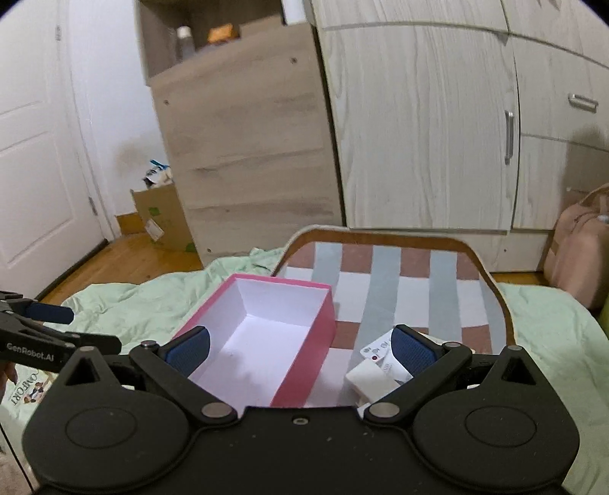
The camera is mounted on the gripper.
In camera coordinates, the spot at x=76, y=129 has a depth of 96 cm.
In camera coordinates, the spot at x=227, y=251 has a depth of 77 cm.
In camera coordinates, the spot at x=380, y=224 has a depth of 58 cm.
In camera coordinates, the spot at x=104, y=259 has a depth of 110 cm.
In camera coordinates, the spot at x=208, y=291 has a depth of 66 cm.
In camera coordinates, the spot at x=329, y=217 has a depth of 64 cm.
